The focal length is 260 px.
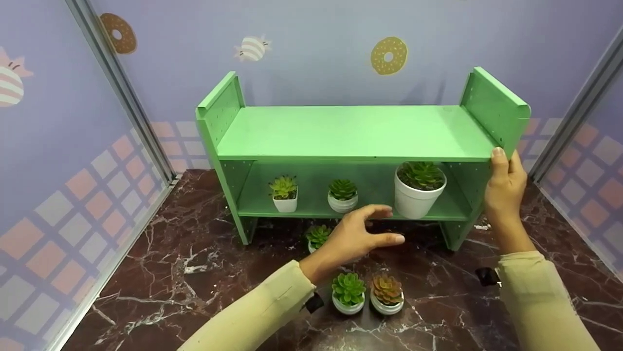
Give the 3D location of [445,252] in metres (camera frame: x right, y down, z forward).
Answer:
(0.311, 0.169, 0.603)

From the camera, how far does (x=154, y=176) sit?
33.04 inches

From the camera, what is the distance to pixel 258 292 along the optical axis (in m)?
0.364

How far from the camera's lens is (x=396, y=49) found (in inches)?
24.35

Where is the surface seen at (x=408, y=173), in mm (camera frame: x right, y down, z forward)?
(172, -12, 466)

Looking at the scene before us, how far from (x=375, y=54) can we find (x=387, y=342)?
2.050ft

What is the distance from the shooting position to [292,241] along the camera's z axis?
637mm

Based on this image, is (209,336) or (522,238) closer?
(209,336)

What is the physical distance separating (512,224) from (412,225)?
0.277 meters

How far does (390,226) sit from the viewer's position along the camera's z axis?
0.660m

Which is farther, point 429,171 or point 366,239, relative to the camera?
point 429,171

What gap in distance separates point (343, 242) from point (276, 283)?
0.379ft

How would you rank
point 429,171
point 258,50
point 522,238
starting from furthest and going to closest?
point 258,50
point 429,171
point 522,238

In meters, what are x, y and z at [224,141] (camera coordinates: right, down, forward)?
(-0.169, -0.073, 0.483)

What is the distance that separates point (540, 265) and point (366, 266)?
1.003 feet

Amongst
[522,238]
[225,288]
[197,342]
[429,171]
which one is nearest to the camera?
[197,342]

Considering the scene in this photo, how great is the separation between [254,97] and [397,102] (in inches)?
15.60

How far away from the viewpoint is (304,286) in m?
0.367

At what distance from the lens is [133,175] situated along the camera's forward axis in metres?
0.751

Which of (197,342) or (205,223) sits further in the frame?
(205,223)

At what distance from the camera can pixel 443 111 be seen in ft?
1.806

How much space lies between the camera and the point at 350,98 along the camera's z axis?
0.695 metres

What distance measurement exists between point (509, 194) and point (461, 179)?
0.194 metres
